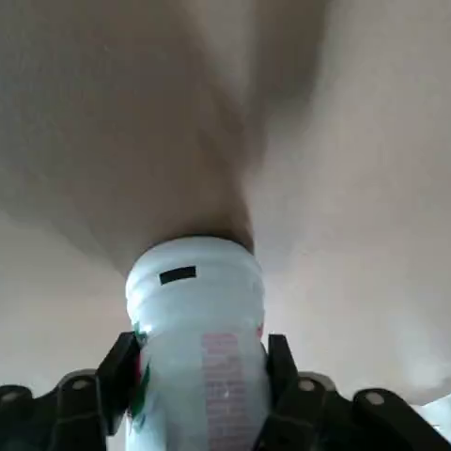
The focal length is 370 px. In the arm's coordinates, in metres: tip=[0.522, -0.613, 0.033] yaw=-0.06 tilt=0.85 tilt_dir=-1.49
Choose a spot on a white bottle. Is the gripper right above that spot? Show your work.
White bottle: at (195, 349)
Going straight down, the gripper lands at: (195, 273)
Offset right in the image ≈ -0.003 m
Offset up in the image ≈ 0.032 m, ignoring height (the point only appears below the landing spot because of the viewpoint)
Image right, in the arm's axes = (cos(yaw), sin(yaw)) = (cos(-0.06), sin(-0.06)) = (0.998, -0.060)
Image up, in the arm's axes = (-sin(yaw), cos(yaw)) = (0.060, 0.998)
Move = offset right * image right + offset up * image up = -0.003 * (0.998, -0.060) + 0.032 * (0.060, 0.998) = (-0.001, 0.032) m
Goal = tip + move = (0.522, -0.613) + (-0.001, 0.032) = (0.521, -0.581) m
Distance to move = sqrt((-0.001)^2 + 0.032^2) = 0.032 m
Lined up (within 0.02 m)? 0.032 >= 0.02, so no
